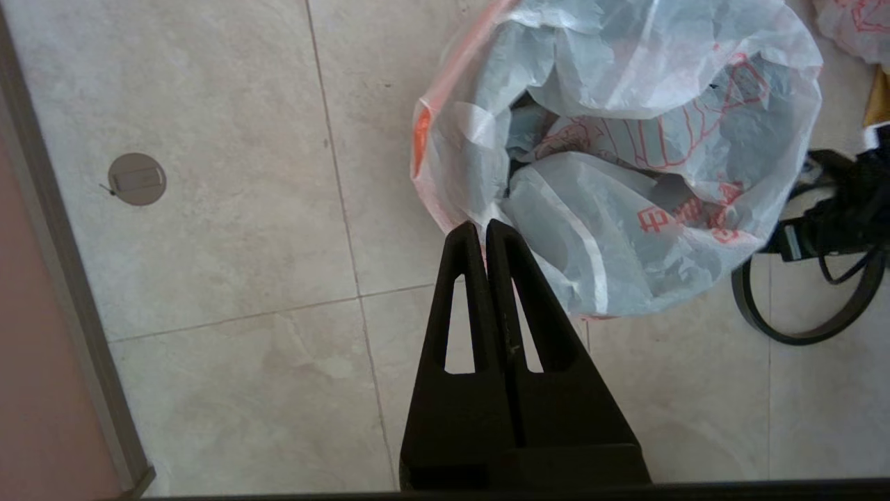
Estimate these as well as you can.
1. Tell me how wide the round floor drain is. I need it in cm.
6.3 centimeters
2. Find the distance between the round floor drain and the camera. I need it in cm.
51.6 centimeters
